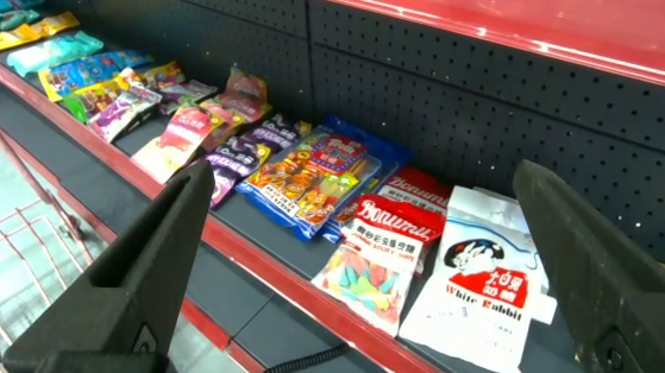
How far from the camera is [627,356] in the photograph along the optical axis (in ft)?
0.246

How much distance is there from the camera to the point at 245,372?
3.008 feet

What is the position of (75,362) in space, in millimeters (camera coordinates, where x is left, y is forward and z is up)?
(41, 63, -28)

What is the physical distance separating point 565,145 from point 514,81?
0.109m

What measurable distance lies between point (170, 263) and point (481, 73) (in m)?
0.525

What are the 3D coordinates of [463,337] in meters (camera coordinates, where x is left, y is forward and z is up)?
(-0.149, 0.448, -0.173)

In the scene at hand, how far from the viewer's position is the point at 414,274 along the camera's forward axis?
1.623 ft

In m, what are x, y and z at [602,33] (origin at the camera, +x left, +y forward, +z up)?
(-0.102, 0.148, 0.058)

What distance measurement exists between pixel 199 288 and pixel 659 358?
3.335 ft

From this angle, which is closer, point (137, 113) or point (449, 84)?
point (449, 84)

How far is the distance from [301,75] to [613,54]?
2.117ft

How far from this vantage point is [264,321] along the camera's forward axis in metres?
0.917

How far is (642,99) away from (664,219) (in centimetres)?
16.8

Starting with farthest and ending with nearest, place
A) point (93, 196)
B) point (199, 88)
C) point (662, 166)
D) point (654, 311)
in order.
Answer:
point (93, 196) → point (199, 88) → point (662, 166) → point (654, 311)

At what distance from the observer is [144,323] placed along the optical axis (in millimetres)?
80

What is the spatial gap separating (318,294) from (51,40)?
1.021 meters

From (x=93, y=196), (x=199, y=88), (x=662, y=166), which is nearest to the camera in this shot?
(x=662, y=166)

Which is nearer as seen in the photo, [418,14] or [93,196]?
[418,14]

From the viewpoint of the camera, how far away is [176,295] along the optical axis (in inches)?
3.82

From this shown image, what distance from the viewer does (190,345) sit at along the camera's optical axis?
982mm

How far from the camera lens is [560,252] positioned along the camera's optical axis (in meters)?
0.102

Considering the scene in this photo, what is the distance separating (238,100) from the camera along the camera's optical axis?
84.5 centimetres

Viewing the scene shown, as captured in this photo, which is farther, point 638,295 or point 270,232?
point 270,232
